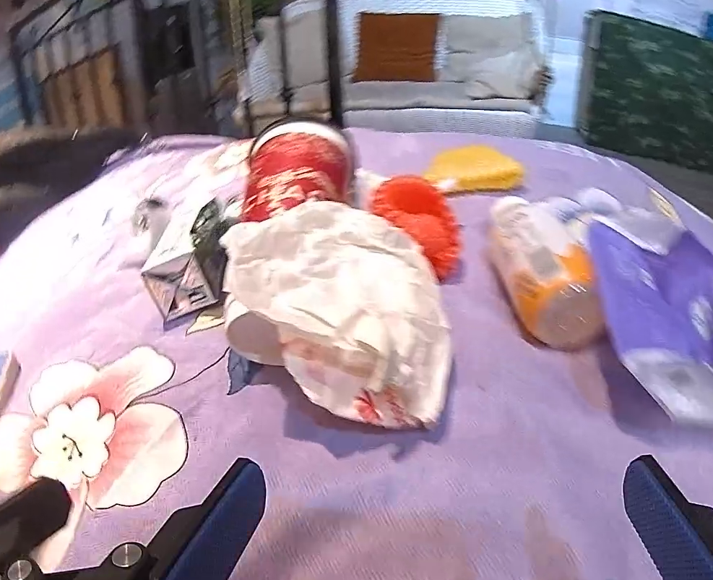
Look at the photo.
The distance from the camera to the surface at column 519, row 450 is 191 mm.
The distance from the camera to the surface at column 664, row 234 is 271 mm.
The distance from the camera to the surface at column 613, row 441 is 184 mm.
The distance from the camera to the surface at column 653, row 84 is 1683 mm.
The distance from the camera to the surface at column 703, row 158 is 1740 mm.
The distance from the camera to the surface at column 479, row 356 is 252 mm.
